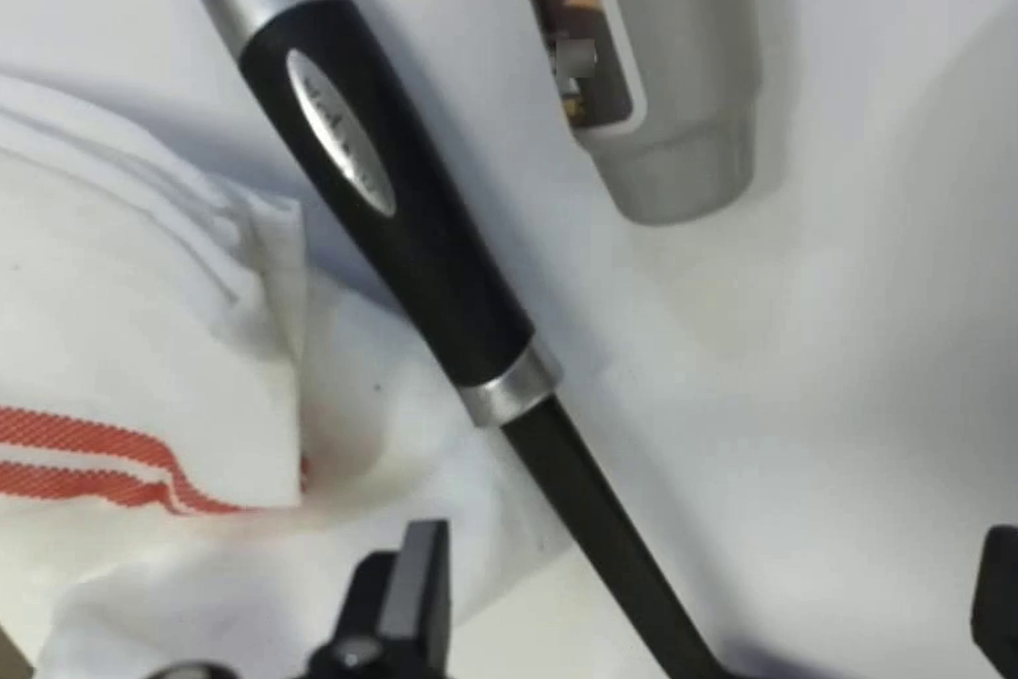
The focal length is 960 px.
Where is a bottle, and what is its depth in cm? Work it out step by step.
Pixel: (678, 99)
Edge pixels: (562, 99), (758, 99)
Size in pixels = 758 - 562 = 196 px
Physical size ≈ 4.0 cm
Distance = focal length × physical size / size in pixels = 960 × 4.0 / 196 = 19.6 cm
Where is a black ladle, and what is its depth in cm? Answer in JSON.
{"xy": [396, 196], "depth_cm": 20.6}
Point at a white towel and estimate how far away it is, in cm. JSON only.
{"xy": [15, 290], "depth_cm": 23.0}
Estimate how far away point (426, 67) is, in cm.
21.9
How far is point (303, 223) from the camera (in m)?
0.222
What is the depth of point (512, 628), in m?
0.290
